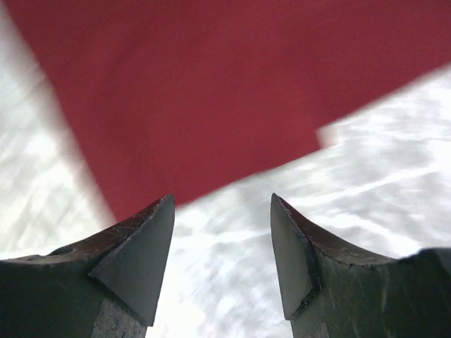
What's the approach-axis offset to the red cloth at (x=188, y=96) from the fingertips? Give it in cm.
10.5

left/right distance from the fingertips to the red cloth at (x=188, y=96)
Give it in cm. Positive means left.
3.0

